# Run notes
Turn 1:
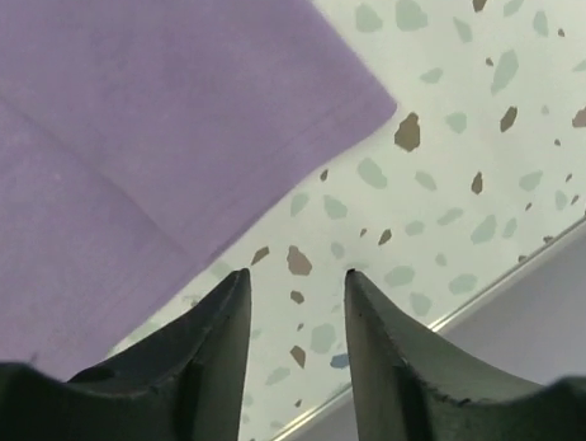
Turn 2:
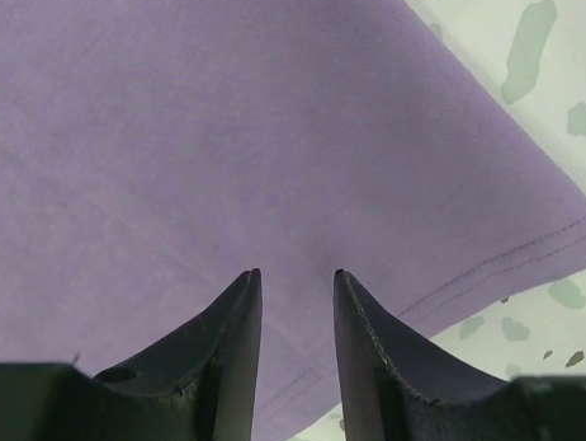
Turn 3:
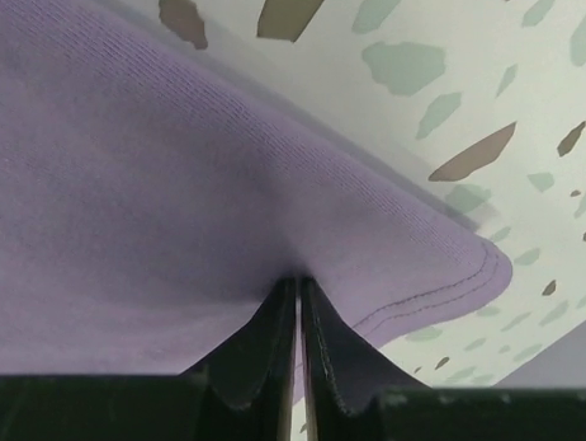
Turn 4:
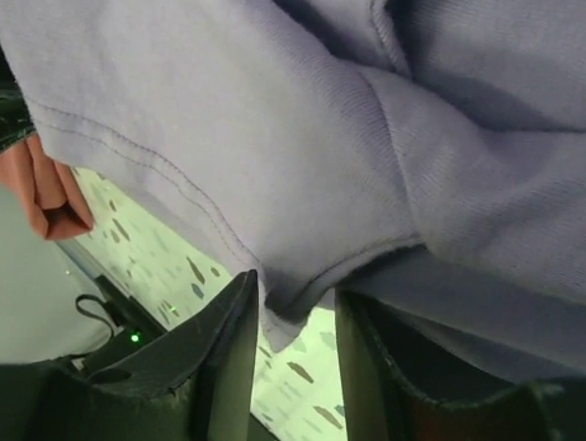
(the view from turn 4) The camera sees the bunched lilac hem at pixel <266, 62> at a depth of 0.093 meters.
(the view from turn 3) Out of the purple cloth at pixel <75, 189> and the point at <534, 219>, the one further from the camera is the point at <534, 219>.
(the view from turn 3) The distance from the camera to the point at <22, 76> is 0.085 meters.
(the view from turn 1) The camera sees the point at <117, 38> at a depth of 0.203 meters.
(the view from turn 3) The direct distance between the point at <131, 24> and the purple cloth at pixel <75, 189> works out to 0.038 meters.
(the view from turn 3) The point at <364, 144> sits 0.122 meters from the camera.
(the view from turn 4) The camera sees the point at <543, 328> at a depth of 0.087 meters.
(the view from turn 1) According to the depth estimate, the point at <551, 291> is 0.339 meters from the camera.
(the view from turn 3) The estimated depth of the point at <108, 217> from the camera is 0.112 meters.
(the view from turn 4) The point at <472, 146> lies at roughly 0.075 meters from the camera.
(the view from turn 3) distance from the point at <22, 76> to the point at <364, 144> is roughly 0.074 meters
